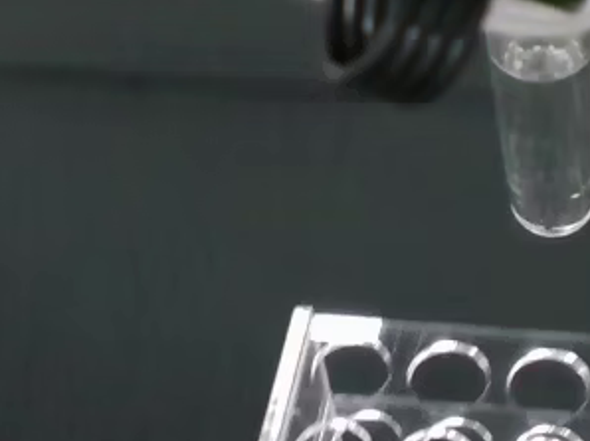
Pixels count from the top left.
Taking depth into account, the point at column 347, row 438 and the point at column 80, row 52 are 23 cm apart.
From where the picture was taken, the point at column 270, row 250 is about 41 cm away.
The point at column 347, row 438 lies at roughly 35 cm from the camera.
